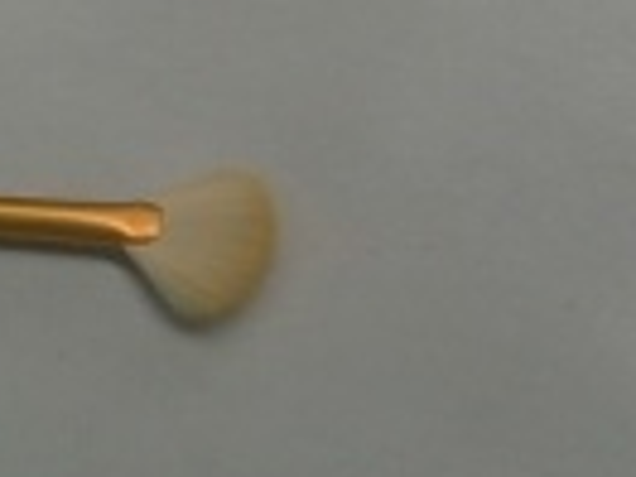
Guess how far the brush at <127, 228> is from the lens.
0.190 m
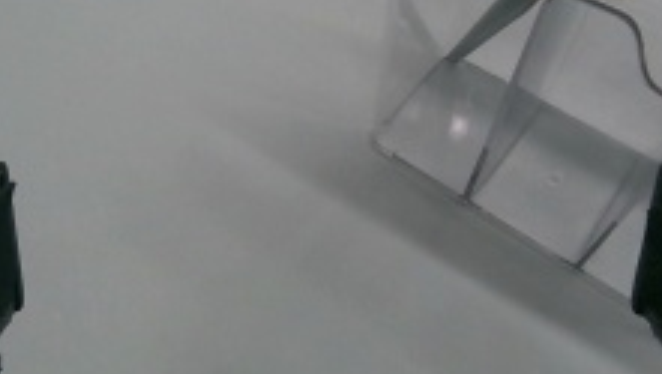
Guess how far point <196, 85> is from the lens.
0.260 m
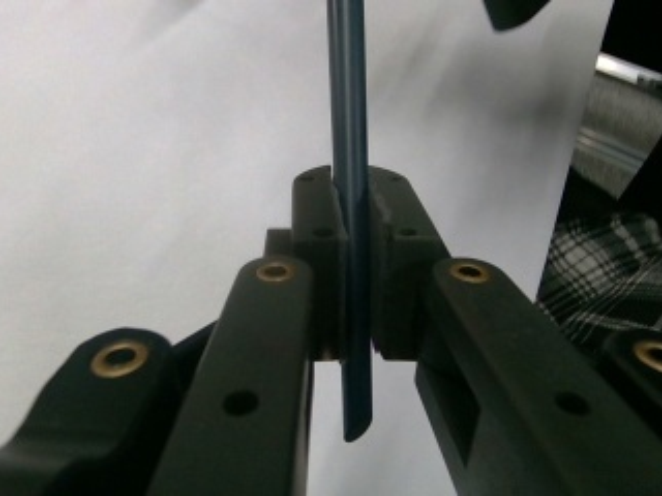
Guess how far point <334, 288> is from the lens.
0.090 m
